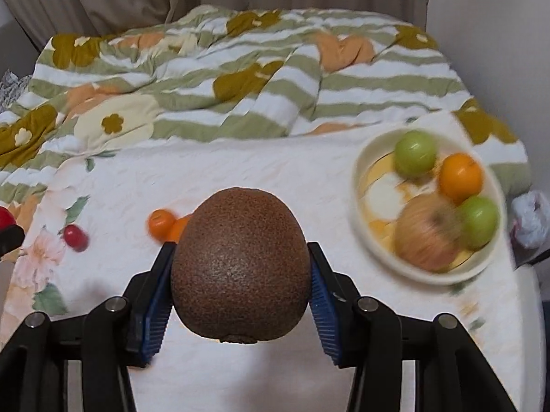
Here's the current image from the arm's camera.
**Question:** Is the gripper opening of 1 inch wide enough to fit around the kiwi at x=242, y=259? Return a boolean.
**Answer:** false

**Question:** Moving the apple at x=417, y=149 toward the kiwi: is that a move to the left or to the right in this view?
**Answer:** left

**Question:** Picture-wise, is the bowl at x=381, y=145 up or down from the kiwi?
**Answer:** up

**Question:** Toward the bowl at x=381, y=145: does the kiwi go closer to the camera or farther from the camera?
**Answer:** farther

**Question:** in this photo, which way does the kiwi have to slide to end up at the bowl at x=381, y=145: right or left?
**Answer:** right

